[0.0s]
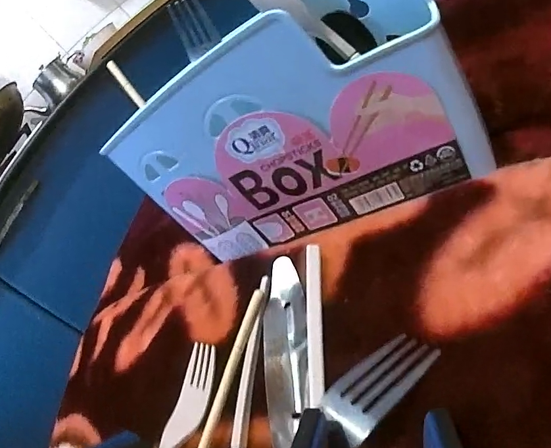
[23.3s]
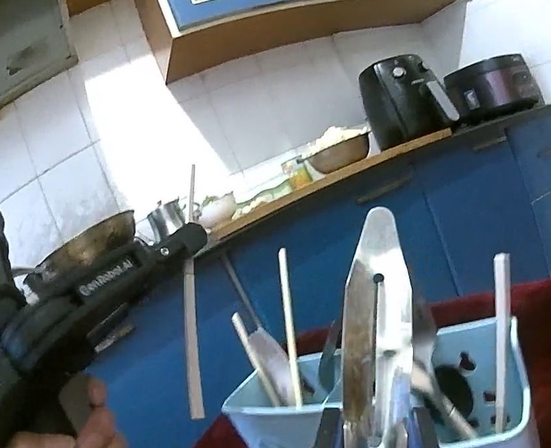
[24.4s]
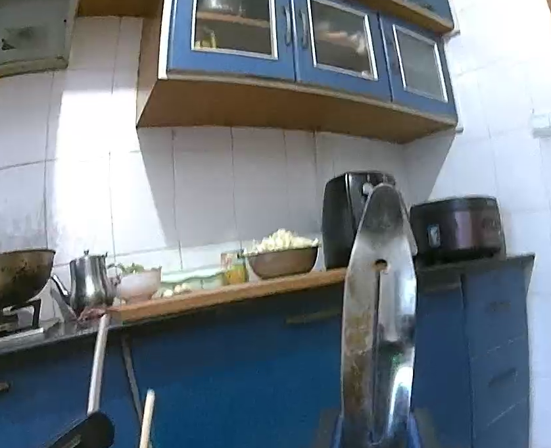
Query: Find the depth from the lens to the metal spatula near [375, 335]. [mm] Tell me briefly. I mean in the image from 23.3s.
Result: About 120mm from the camera.
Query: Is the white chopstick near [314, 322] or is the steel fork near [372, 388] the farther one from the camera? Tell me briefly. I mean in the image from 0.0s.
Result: The white chopstick is the more distant one.
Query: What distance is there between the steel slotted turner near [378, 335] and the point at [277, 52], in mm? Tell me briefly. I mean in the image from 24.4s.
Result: It comes to 1061mm.
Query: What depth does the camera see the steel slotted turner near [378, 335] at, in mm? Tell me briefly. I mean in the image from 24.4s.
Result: About 119mm from the camera.
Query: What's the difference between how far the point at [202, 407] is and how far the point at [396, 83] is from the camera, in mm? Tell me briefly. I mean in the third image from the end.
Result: It's 29mm deeper.
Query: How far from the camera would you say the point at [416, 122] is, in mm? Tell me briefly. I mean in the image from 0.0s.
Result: I'd say 164mm.
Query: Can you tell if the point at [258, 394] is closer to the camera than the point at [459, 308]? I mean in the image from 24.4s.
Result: yes
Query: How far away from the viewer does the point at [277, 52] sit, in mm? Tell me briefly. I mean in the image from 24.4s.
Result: Estimated at 1049mm.
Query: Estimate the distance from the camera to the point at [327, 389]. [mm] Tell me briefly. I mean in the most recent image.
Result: The camera is 739mm from the point at [327, 389].
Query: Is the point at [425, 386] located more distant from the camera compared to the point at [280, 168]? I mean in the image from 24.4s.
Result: no
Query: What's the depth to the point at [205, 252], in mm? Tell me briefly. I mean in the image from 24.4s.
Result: Roughly 1197mm from the viewpoint.
